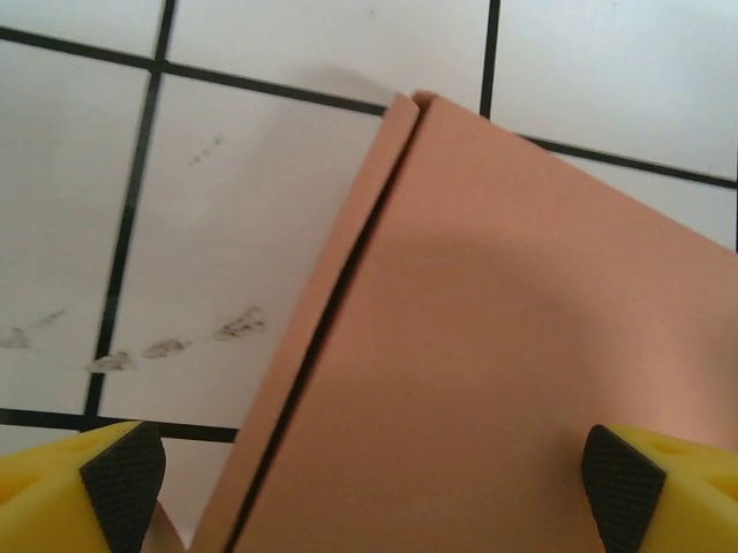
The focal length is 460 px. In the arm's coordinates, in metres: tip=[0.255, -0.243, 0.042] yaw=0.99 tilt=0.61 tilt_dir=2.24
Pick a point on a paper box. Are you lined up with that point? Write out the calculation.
Paper box: pixel (436, 455)
Going straight down, the gripper lands at: (344, 414)
Gap right in the picture ~ 0.012 m
Gap up in the picture ~ -0.002 m
Picture right, in the arm's axes = (cos(yaw), sin(yaw)) = (cos(0.99), sin(0.99)) = (0.549, 0.836)
Picture up, in the arm's axes = (-sin(yaw), cos(yaw)) = (-0.836, 0.549)
Move = gap right * picture right + gap up * picture up = 0.012 * (0.549, 0.836) + (-0.002) * (-0.836, 0.549) = (0.008, 0.009) m
Target = tip + move = (0.255, -0.243) + (0.008, 0.009) = (0.263, -0.234) m
Distance to move = sqrt(0.008**2 + 0.009**2) = 0.012 m
Lined up (within 0.02 m)? 0.012 < 0.02, so yes
